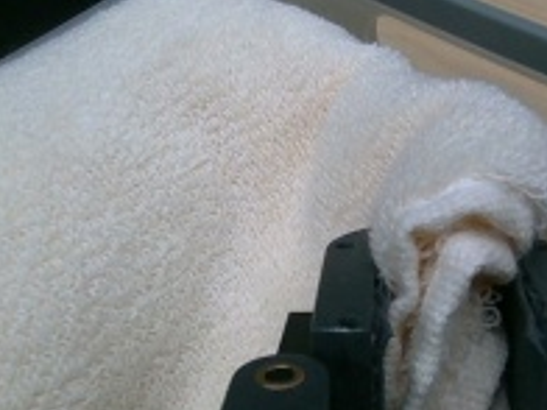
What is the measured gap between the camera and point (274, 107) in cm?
12.3

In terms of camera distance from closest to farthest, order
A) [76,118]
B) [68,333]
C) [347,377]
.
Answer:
[347,377] → [68,333] → [76,118]

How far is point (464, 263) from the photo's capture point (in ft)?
0.255

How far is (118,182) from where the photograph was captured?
116 millimetres

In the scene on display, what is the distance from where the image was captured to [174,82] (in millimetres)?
130

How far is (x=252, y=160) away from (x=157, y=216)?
20mm

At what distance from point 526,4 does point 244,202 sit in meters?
0.255

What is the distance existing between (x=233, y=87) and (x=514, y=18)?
0.271 feet

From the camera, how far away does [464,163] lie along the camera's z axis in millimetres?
85

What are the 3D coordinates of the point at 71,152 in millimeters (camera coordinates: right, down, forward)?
(-36, -9, 120)

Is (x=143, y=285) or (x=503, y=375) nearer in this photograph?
(x=503, y=375)

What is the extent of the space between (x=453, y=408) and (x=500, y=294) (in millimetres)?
18

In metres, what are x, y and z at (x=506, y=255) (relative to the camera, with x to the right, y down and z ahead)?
(0.033, 0.007, 0.081)

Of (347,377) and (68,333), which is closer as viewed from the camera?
(347,377)

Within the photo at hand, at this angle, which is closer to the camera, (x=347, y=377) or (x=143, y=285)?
(x=347, y=377)

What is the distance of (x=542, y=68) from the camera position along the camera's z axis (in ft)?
0.500

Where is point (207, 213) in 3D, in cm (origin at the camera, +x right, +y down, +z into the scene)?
(-1.1, 0.2, 11.5)

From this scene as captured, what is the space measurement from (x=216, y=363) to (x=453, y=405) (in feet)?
0.147

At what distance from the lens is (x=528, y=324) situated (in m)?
0.074

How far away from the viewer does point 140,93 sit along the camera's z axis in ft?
0.422

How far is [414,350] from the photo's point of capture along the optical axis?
0.079 m

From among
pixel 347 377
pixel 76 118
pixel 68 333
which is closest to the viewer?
pixel 347 377

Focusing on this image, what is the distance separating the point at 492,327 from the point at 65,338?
0.216ft
